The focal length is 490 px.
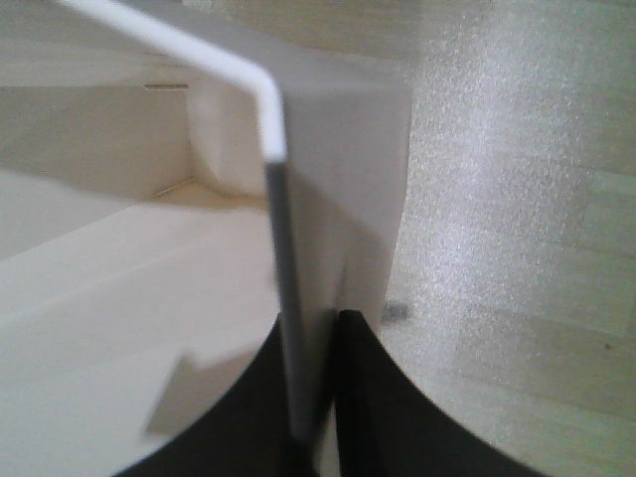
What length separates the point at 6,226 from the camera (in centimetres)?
36.3

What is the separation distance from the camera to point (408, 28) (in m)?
0.82

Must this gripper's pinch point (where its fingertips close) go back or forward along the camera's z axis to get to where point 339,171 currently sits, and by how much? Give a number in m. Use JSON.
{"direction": "back", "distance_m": 0.022}

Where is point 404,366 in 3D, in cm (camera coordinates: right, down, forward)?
(14.4, 24.2, 83.8)

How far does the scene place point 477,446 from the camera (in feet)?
0.21

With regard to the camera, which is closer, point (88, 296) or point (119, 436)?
point (119, 436)

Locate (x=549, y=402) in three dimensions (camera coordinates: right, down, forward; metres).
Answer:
(0.367, 0.288, 0.796)

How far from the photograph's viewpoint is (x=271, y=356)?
0.09 m

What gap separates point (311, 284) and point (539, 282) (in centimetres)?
79.1

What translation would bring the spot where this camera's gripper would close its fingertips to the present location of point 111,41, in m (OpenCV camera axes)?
(-0.058, -0.081, 0.016)

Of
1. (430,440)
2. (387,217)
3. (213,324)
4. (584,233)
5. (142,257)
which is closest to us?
(430,440)

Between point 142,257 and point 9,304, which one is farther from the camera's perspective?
point 142,257

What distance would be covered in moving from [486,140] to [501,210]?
4.55 inches

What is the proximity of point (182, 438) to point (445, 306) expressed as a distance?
2.612 ft

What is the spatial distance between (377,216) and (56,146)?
1.048 feet

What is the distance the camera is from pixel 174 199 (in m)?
0.45

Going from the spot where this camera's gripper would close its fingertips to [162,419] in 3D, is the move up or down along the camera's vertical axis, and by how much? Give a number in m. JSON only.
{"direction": "down", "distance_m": 0.066}

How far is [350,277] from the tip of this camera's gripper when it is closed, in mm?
20

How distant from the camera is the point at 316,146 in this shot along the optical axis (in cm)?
8.1

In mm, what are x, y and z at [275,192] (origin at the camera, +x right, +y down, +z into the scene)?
(-6, -5, 72)

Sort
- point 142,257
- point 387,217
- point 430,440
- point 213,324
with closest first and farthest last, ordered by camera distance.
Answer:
1. point 430,440
2. point 387,217
3. point 213,324
4. point 142,257

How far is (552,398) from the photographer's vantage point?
79.4cm

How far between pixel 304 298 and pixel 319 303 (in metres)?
0.01

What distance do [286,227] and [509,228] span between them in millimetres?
789

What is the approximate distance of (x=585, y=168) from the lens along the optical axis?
77.3 centimetres

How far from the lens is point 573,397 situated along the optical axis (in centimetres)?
78.8

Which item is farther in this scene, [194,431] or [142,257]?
[142,257]
